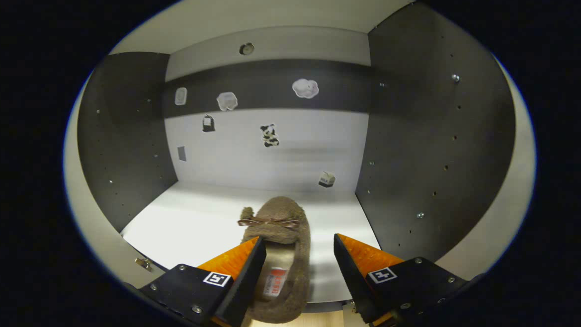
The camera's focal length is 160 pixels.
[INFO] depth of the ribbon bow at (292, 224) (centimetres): 17.8
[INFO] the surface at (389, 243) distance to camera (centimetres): 17.2
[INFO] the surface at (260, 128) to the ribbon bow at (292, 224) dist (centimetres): 22.7
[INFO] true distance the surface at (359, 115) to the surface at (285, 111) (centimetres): 15.0
